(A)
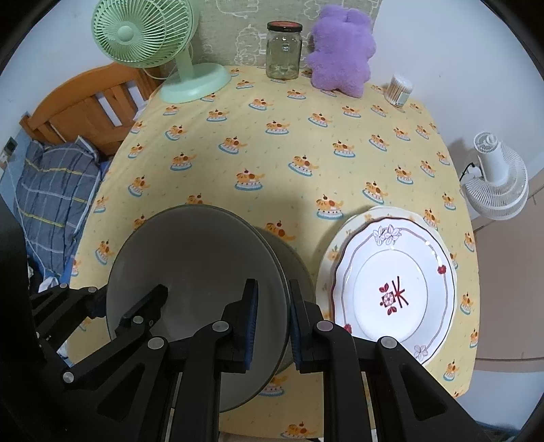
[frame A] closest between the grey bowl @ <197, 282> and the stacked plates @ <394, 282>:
the grey bowl
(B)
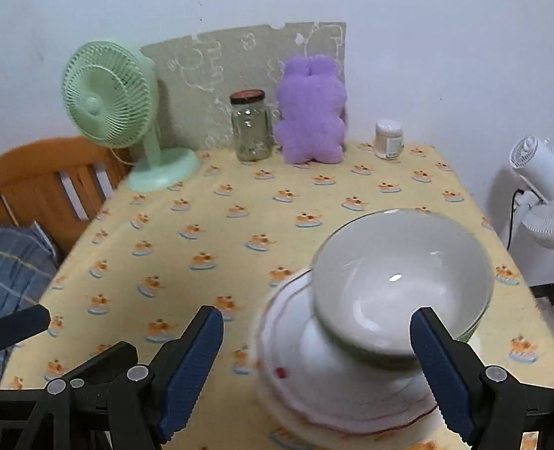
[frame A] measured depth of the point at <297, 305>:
92 millimeters
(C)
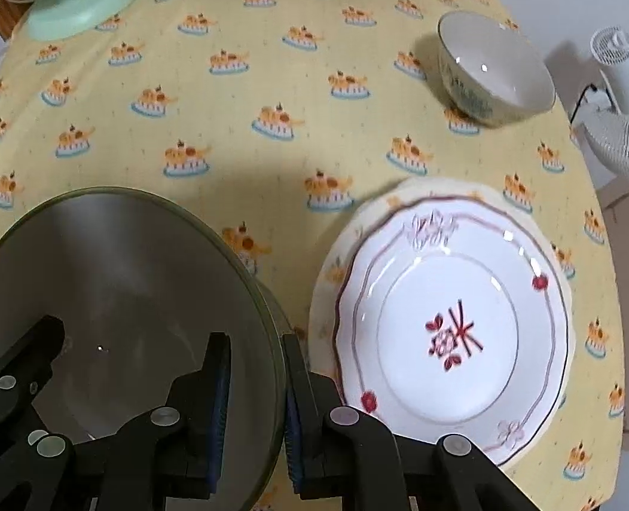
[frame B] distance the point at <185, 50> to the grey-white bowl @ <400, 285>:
639 millimeters
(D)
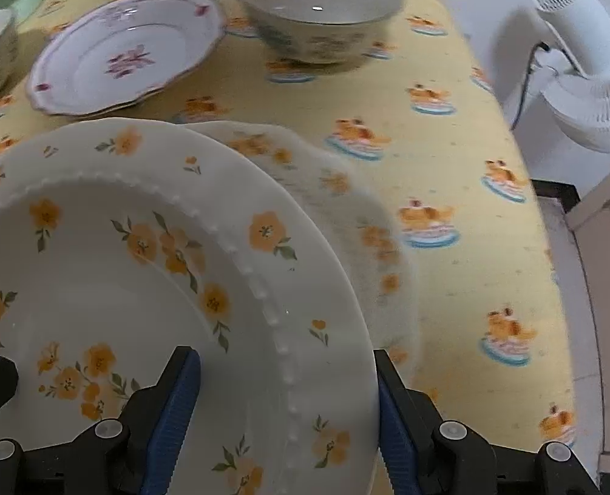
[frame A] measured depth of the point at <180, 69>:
327 millimeters
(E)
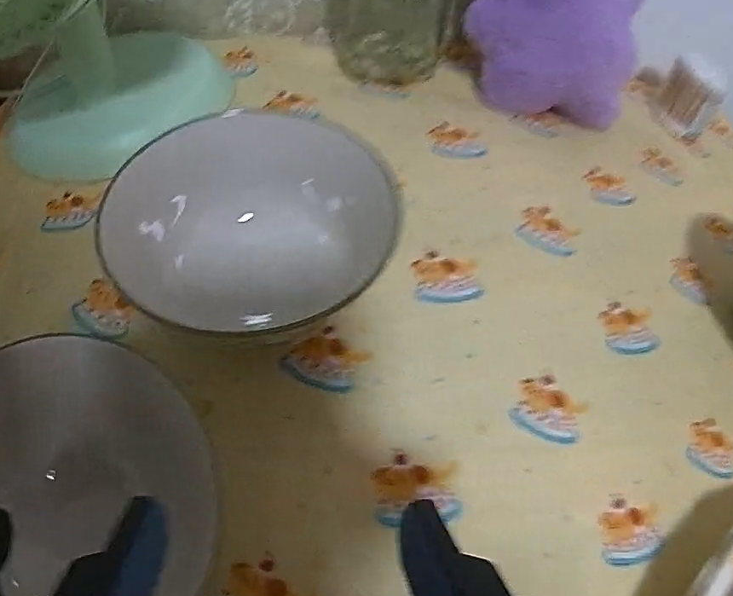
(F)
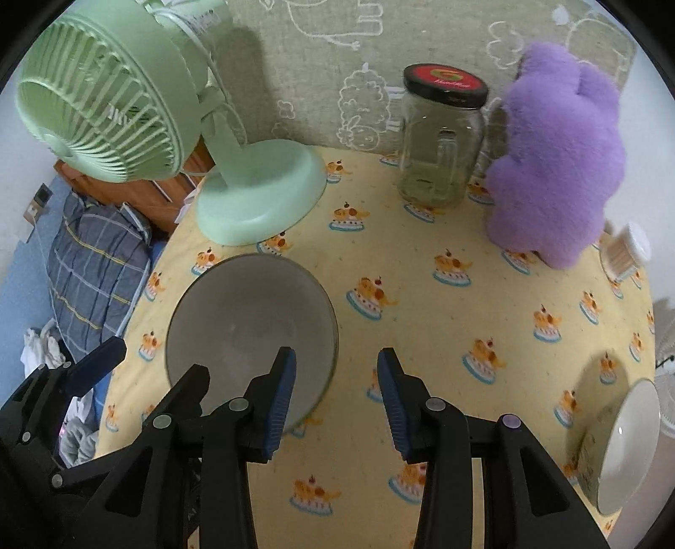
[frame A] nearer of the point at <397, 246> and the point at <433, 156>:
the point at <397, 246>
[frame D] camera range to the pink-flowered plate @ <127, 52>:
282 millimeters
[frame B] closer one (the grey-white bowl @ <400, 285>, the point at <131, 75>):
the grey-white bowl @ <400, 285>
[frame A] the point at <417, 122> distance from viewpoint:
358 millimeters
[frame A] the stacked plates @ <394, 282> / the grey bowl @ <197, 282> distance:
214 millimeters
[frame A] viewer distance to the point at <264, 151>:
303 millimeters
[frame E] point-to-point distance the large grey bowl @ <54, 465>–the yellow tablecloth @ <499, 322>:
224 millimeters
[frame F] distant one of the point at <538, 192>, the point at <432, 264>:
the point at <432, 264>
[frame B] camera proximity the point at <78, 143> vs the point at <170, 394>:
the point at <170, 394>
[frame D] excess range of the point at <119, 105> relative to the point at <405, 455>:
148 millimeters
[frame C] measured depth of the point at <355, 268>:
211 millimeters
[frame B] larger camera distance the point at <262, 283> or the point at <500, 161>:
the point at <500, 161>
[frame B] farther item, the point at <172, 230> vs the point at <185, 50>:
the point at <185, 50>
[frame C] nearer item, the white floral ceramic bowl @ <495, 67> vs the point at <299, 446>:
the point at <299, 446>
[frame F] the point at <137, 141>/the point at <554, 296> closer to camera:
the point at <137, 141>
